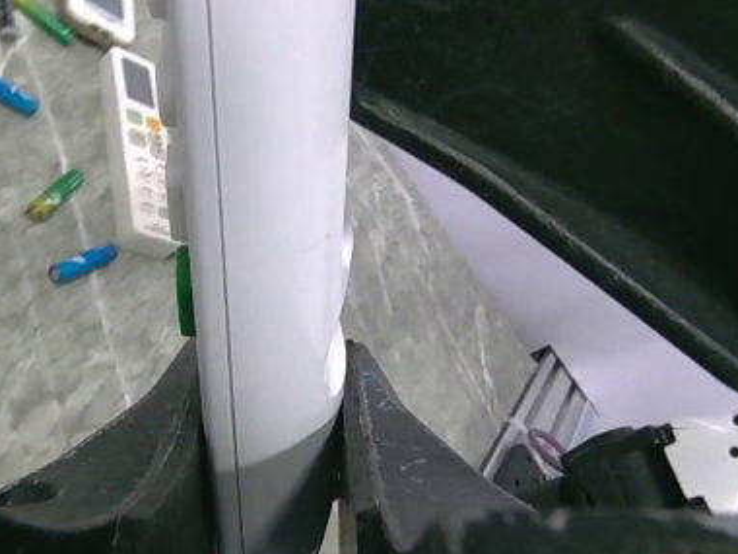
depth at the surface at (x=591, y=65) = 8.2 cm
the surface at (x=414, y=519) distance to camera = 7.0 cm
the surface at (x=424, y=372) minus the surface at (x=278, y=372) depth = 52.4 cm
